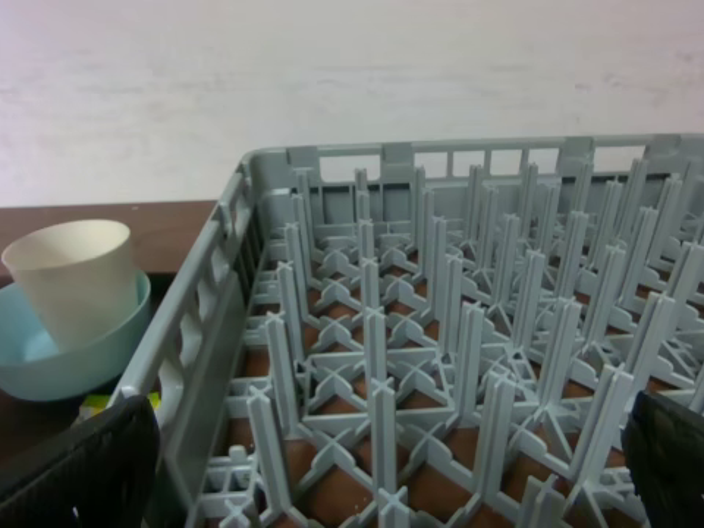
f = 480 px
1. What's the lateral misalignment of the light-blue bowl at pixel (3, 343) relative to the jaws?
10.5 in to the left.
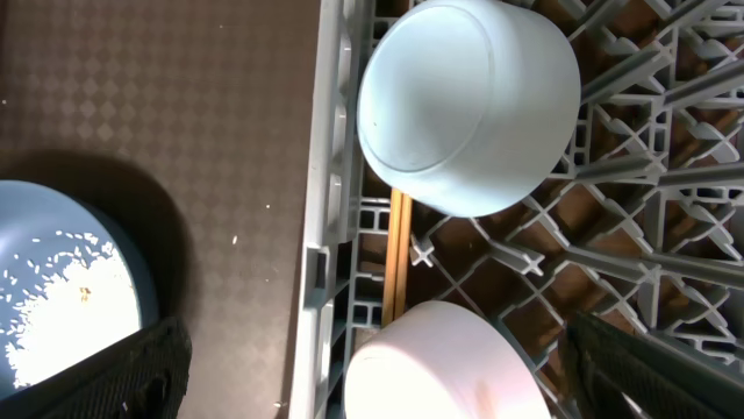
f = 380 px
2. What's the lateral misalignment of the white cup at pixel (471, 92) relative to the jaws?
1.7 in to the right.
